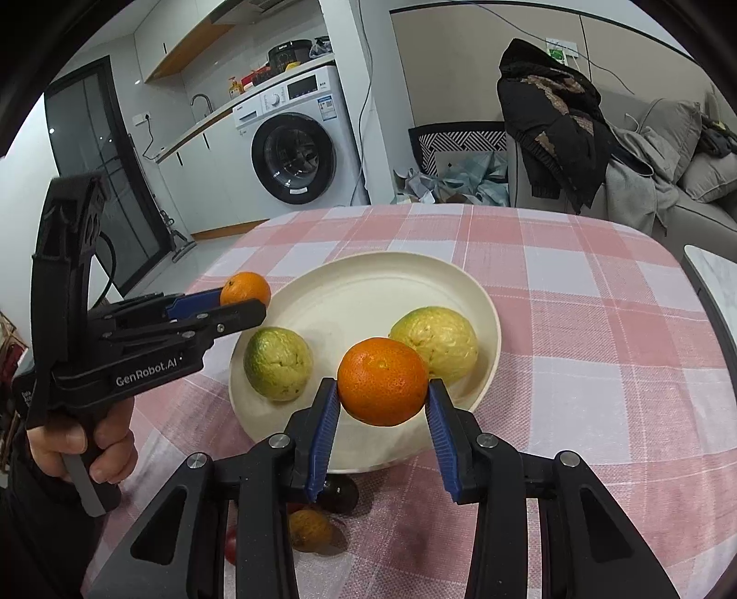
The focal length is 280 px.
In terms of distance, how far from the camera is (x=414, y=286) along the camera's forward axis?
23.8 centimetres

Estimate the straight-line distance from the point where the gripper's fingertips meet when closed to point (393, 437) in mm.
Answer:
39

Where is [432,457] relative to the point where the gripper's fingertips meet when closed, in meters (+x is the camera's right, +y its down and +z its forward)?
(0.027, 0.041, 0.014)

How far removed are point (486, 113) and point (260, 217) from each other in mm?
1457

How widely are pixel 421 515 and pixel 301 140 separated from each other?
64.92 inches

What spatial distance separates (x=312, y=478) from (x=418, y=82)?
1.714m

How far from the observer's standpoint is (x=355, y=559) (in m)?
0.107

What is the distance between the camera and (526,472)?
0.066 meters

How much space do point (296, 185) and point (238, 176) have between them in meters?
0.518

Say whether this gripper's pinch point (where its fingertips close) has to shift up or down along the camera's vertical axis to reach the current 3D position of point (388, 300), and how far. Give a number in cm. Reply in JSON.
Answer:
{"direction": "up", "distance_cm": 5.2}

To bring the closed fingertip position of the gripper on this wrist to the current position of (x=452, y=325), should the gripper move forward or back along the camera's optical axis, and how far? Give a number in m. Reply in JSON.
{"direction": "forward", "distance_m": 0.019}

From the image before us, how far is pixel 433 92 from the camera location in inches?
45.32

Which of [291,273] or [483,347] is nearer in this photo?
[483,347]

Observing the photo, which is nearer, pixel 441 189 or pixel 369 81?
pixel 369 81

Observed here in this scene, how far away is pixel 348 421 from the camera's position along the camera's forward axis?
0.549 feet

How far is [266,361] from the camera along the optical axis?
159 mm

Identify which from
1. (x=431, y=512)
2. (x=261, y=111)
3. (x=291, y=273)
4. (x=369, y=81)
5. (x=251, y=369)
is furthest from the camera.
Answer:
(x=261, y=111)

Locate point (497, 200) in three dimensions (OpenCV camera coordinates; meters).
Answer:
(0.549, -0.565, 1.183)

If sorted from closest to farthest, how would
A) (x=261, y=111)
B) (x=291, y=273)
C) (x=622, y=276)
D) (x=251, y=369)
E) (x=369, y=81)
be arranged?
(x=251, y=369) < (x=622, y=276) < (x=291, y=273) < (x=369, y=81) < (x=261, y=111)

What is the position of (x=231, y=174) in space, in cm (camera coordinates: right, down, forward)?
(-91.6, -87.9, 137.8)

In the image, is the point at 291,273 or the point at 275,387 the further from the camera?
the point at 291,273

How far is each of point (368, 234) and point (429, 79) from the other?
1.425m

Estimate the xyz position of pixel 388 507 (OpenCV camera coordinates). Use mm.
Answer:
(4, 101, 126)

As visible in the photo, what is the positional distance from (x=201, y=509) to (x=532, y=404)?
0.564 feet

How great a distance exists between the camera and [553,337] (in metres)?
0.181

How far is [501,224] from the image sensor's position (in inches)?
12.13

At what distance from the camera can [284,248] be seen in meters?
0.375
